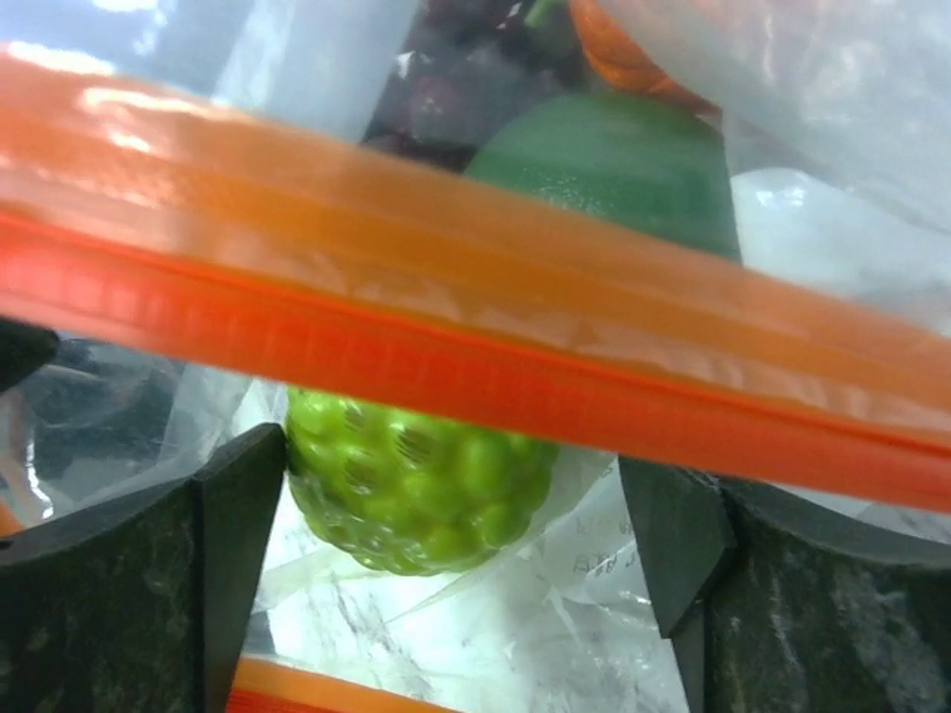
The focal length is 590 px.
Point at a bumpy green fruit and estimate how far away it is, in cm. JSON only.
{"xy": [418, 493], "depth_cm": 12.7}
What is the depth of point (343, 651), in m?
0.250
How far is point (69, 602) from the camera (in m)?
0.068
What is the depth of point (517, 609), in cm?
18.8
